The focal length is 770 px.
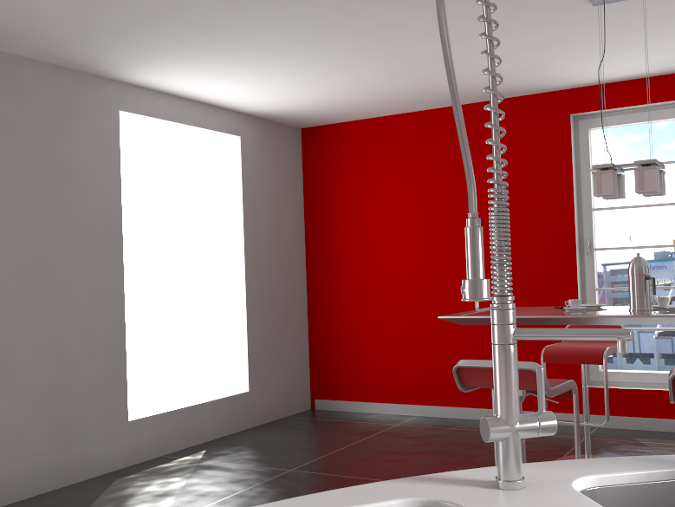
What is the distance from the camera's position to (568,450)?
5073 millimetres

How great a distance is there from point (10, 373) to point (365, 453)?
230cm

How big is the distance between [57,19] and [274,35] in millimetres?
1138

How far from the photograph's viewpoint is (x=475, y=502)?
1173 mm

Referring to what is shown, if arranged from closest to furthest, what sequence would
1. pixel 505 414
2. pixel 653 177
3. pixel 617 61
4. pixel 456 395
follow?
1. pixel 505 414
2. pixel 653 177
3. pixel 617 61
4. pixel 456 395

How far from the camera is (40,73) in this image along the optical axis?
476 centimetres

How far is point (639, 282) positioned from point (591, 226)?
2249mm

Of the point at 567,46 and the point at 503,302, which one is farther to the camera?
the point at 567,46

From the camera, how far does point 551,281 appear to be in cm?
594

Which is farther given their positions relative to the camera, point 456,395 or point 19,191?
point 456,395

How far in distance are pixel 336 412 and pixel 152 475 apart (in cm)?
223

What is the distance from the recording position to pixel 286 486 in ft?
14.9

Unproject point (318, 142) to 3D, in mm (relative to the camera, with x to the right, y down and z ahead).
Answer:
(-172, -1018, 7070)

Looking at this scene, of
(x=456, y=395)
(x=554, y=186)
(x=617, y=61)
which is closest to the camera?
(x=617, y=61)

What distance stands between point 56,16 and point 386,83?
2372 mm

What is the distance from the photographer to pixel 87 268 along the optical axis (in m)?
5.00

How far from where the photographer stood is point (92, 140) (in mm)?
5081

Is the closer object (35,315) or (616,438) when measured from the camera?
(35,315)

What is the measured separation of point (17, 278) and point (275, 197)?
2.66 m

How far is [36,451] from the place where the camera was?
4625mm

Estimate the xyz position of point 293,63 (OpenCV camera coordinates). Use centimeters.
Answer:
(-28, -122, 497)

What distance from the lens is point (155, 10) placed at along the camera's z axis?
3.94 m

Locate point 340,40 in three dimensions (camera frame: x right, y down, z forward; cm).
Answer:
(2, -125, 450)
